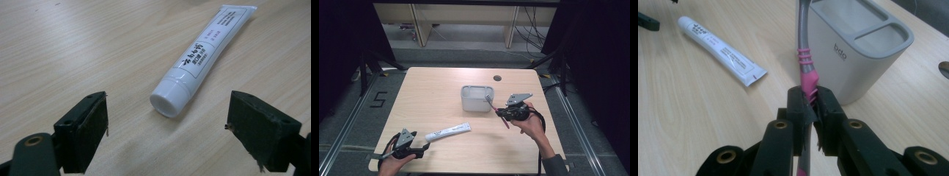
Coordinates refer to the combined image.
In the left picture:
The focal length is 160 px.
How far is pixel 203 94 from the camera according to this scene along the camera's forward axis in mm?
151

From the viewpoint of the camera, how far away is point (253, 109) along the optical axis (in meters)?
0.068

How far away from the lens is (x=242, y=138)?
78mm

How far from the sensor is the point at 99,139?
8.7cm

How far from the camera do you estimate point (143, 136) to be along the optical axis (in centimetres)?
12.9

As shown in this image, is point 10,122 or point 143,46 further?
point 143,46

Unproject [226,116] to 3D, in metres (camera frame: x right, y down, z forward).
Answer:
(0.061, 0.024, 0.138)

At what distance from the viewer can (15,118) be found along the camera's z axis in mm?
140

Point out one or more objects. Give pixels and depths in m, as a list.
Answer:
- toothpaste tube [199,58]: 0.140 m

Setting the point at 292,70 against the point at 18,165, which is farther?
the point at 292,70

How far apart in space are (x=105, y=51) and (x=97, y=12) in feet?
0.304

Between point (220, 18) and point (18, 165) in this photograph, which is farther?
point (220, 18)

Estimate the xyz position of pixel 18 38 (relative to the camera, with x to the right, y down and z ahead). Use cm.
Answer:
(-18.0, -6.5, 20.6)

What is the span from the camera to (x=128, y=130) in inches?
5.20

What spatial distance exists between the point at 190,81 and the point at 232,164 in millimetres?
68

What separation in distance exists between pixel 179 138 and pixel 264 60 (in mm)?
134

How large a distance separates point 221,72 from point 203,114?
5.6cm

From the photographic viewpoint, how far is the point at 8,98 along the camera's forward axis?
0.499 feet
